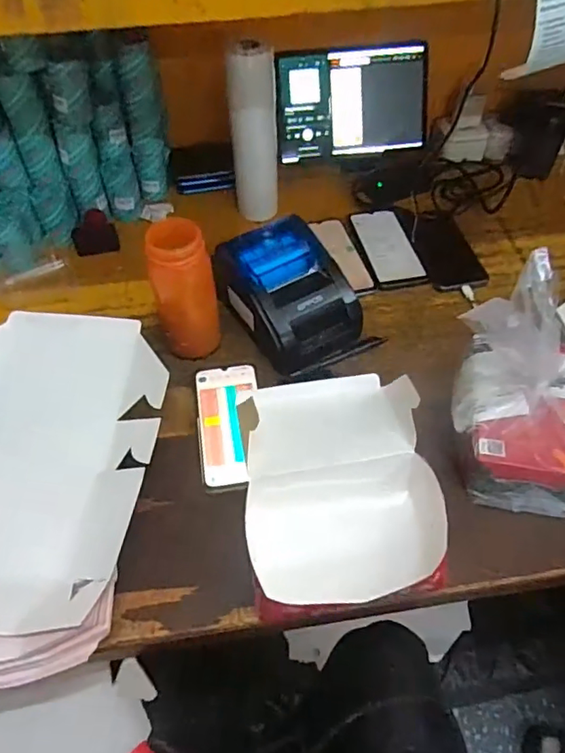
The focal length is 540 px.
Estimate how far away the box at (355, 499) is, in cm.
54.7
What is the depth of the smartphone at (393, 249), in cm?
82.0
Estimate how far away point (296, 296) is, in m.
0.651
